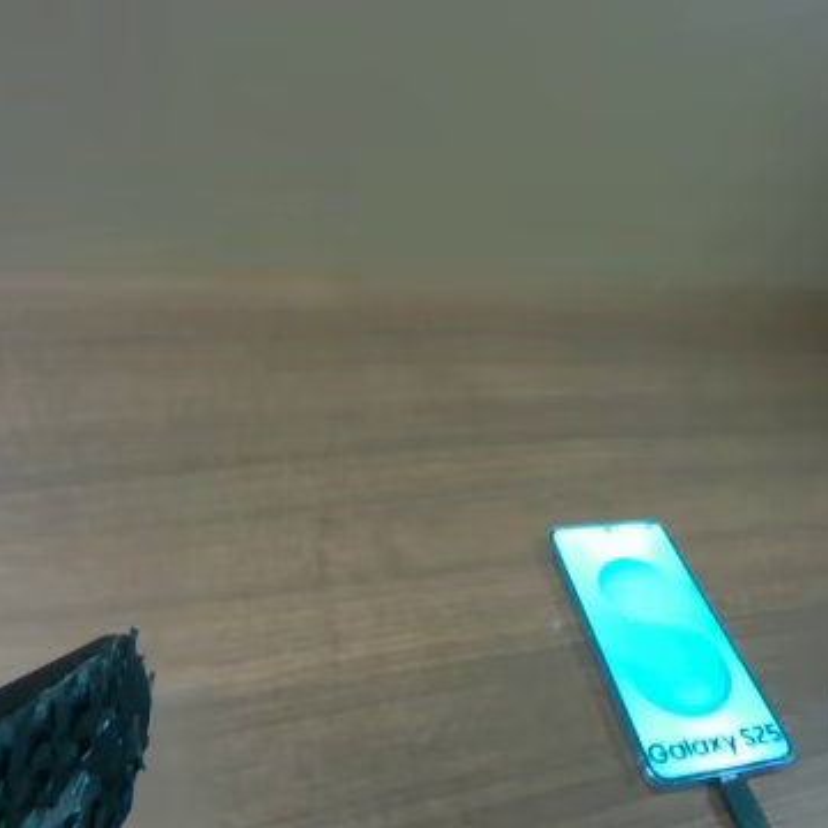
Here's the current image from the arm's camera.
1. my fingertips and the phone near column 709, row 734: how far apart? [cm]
26.5
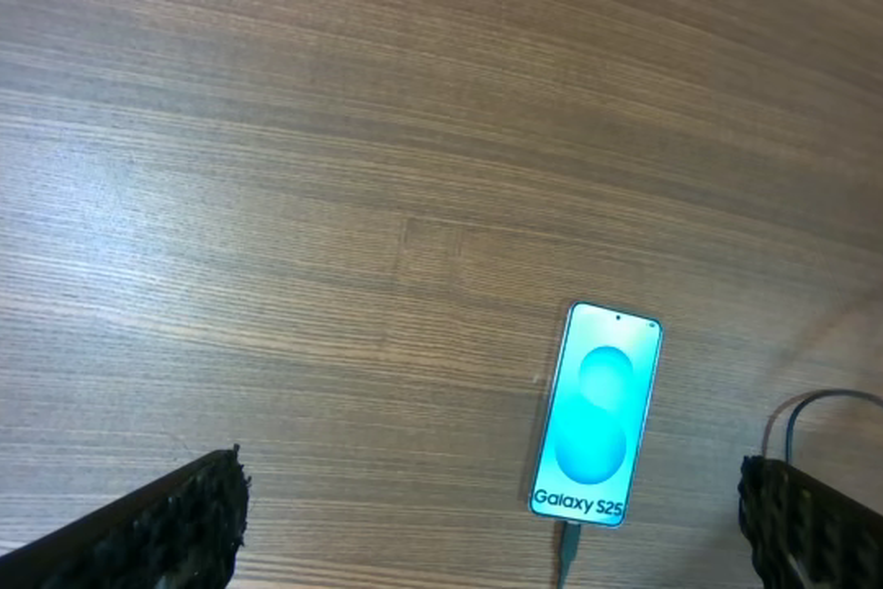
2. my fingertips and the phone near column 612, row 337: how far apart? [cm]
28.4
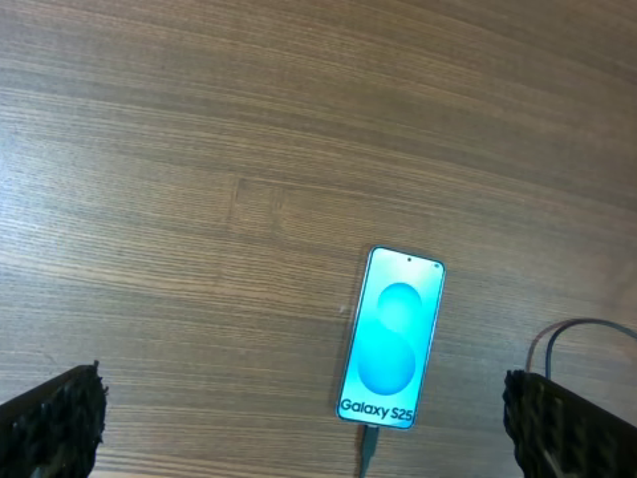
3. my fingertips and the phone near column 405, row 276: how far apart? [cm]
28.5
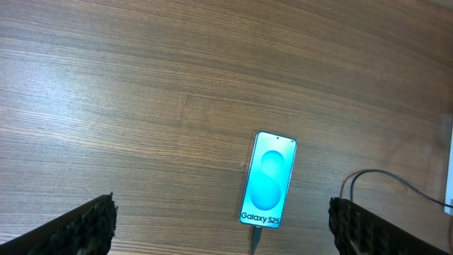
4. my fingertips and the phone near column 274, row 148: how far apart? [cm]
28.3
